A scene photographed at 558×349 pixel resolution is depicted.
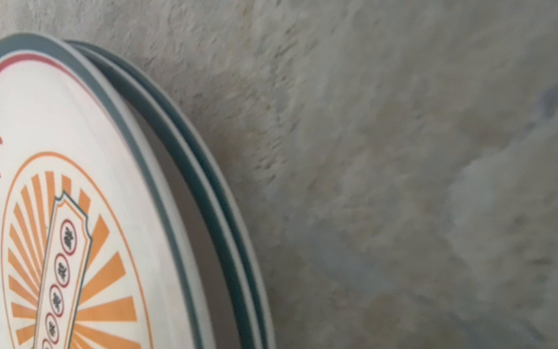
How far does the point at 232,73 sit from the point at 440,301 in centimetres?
6.9

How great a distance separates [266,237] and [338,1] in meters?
0.052

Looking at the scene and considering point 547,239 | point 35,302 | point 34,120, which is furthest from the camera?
point 35,302

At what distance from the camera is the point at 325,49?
10.0 centimetres

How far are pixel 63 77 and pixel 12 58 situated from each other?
3.1 cm

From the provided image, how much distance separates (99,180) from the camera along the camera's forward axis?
0.103m

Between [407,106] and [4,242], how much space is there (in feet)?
0.509

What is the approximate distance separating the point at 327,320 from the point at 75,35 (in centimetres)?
13.1

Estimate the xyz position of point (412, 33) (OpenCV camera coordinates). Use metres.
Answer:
(0.023, -0.024, 0.092)

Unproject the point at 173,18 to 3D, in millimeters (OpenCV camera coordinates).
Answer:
(-32, -43, 123)

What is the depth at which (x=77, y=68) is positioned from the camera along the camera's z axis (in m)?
0.087

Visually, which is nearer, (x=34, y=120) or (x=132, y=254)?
(x=132, y=254)

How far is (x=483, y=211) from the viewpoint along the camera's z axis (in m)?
0.087

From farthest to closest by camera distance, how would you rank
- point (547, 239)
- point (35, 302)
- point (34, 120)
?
point (35, 302) > point (34, 120) > point (547, 239)

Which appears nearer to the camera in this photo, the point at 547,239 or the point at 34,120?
the point at 547,239

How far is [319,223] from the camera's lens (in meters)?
0.101

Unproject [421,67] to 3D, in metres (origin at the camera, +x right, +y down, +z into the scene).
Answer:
(0.025, -0.018, 0.091)

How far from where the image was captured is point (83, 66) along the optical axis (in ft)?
0.283

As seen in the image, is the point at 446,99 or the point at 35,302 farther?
the point at 35,302

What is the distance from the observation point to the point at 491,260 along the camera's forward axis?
86 millimetres

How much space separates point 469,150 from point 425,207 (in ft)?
0.038

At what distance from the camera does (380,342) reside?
0.312 ft

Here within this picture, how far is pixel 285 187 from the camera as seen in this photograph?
0.346 ft
